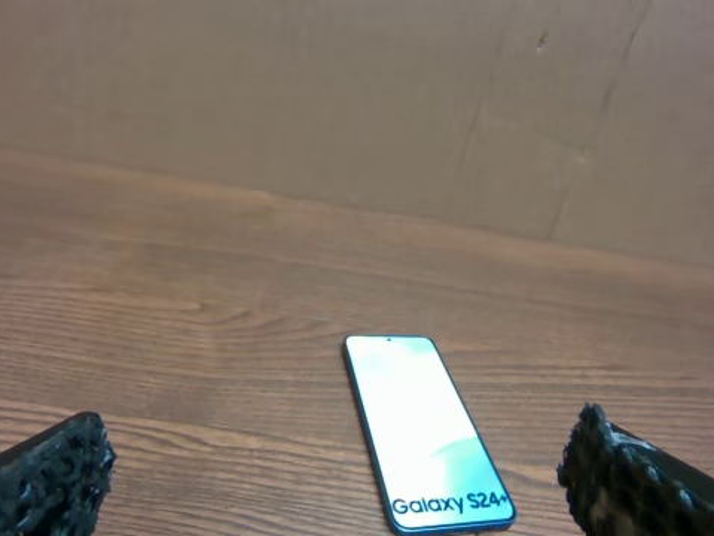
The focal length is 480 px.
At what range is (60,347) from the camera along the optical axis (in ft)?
1.04

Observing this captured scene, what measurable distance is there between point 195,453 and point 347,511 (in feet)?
0.30

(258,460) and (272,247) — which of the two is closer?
(258,460)

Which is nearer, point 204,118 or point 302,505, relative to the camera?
point 302,505

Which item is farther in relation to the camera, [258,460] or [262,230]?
[262,230]

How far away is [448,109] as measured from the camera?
55.8 cm

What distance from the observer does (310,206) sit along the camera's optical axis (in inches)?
22.95

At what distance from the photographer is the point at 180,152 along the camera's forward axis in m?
0.57

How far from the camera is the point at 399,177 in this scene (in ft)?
1.95

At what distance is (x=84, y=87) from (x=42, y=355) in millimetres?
352

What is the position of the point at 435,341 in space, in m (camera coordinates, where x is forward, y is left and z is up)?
(0.404, -0.065, -0.061)

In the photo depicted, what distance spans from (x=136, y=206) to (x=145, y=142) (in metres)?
0.10

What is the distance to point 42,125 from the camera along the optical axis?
1.788 ft

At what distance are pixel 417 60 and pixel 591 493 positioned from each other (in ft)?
1.69

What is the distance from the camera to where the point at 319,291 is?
0.43m

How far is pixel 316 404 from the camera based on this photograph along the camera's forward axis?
320mm

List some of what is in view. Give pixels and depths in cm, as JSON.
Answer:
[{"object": "brown cardboard wall", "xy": [319, 90], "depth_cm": 54.2}]

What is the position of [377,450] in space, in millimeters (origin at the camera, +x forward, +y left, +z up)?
(291, -12, -110)
